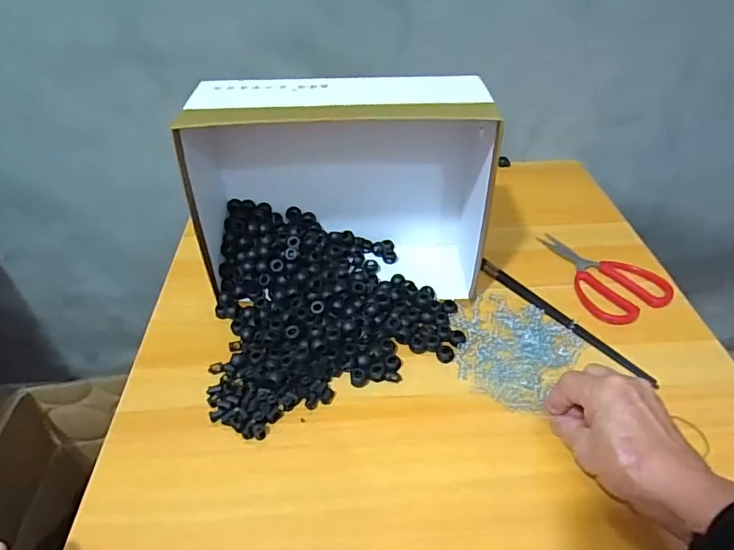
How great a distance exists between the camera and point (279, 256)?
0.574 meters

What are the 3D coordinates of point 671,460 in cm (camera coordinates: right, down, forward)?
(20.0, 12.2, 33.3)

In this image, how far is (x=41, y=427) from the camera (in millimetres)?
816

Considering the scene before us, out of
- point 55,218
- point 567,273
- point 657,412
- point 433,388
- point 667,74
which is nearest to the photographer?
point 657,412

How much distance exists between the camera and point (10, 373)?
108.4cm

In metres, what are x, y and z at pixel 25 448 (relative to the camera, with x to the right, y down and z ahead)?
(-0.544, 0.277, 0.808)

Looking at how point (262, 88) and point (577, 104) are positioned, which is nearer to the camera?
point (262, 88)

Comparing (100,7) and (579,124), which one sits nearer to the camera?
(100,7)

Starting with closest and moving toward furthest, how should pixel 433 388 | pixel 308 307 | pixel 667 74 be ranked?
pixel 433 388 → pixel 308 307 → pixel 667 74

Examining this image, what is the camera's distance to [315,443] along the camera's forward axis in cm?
44.5

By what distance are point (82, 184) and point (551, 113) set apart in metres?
0.758

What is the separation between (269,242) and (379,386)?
8.46 inches

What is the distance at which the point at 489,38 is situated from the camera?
2.352 feet

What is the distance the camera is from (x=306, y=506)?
404 mm

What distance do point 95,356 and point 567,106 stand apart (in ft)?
3.468

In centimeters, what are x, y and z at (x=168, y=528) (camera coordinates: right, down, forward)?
(-15.2, 19.4, 38.8)

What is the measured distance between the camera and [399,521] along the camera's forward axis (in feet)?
1.308

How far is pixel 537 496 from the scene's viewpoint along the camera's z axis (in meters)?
0.409

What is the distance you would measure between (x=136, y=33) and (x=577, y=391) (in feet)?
2.218

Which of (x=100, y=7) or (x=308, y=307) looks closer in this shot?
(x=308, y=307)

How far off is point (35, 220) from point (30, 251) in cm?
7.7

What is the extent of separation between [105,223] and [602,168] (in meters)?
0.845

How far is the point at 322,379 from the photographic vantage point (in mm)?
486
